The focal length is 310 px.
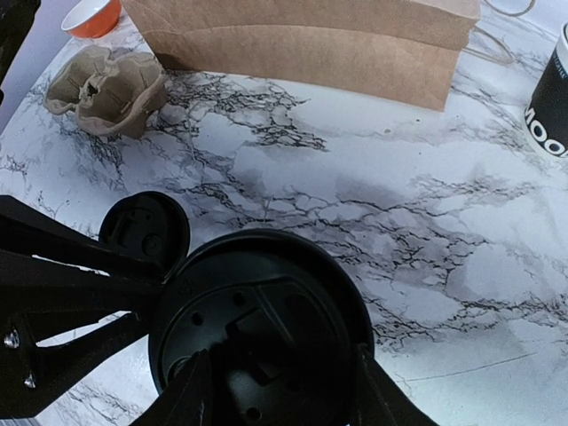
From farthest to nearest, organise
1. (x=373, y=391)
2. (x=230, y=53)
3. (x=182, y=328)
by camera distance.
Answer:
(x=230, y=53), (x=182, y=328), (x=373, y=391)

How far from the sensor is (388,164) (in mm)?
234

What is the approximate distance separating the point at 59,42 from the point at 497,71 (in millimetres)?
730

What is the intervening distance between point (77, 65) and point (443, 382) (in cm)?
52.8

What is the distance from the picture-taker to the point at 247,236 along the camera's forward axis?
0.112m

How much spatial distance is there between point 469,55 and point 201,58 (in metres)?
0.290

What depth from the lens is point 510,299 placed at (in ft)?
0.587

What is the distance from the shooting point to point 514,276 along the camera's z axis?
184 mm

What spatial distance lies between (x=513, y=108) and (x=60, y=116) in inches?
21.82

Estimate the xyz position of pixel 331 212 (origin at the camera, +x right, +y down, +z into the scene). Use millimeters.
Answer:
(41, 2, 229)

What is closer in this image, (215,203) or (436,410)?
(436,410)

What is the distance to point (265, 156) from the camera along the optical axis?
0.256 m

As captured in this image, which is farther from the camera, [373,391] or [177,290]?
[177,290]

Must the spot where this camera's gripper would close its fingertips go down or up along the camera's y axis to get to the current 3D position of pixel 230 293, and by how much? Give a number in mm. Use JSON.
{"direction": "up", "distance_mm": 24}

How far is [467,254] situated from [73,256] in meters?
0.243

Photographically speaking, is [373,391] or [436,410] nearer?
[373,391]

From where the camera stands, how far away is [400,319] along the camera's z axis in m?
0.193

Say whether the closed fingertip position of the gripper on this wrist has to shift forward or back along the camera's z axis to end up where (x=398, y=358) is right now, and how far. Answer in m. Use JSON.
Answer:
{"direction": "forward", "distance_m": 0.090}

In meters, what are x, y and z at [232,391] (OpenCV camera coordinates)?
(-0.015, 0.061, 0.090)

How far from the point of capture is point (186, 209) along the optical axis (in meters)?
0.253

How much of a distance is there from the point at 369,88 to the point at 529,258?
0.658ft

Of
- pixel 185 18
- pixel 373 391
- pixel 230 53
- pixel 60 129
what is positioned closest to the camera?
pixel 373 391

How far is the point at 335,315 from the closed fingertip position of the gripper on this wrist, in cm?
2.5

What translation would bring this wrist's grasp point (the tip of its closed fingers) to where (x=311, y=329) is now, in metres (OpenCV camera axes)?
(0.010, -0.014, -0.001)

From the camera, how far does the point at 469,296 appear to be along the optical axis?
0.187 m

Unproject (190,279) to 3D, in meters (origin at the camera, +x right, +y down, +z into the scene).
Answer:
(-0.031, 0.025, 0.106)

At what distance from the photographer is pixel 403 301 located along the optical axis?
197 millimetres
